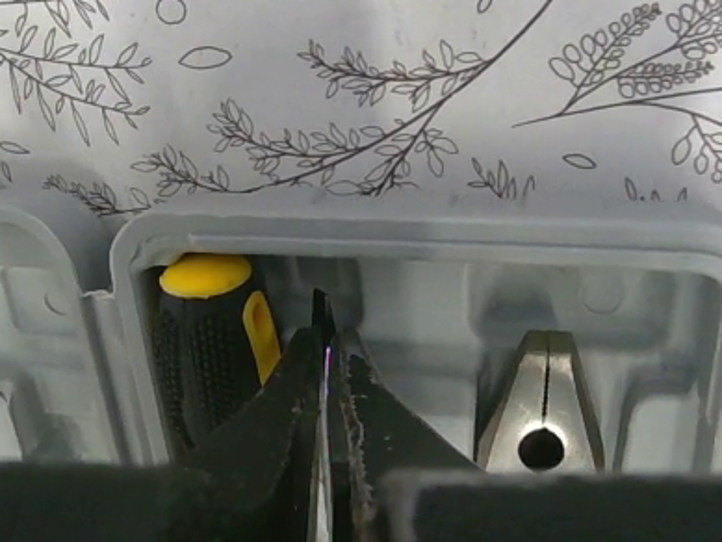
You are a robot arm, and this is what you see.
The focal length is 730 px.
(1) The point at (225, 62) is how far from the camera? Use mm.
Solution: About 142 millimetres.
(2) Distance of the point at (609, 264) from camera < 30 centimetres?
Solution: yes
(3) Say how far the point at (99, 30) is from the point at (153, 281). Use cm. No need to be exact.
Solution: Around 5 centimetres, point to point.
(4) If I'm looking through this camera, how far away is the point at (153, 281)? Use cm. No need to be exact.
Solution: It's 15 centimetres away.
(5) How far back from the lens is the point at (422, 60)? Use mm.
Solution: Around 134 millimetres.
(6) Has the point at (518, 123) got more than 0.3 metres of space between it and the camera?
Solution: no
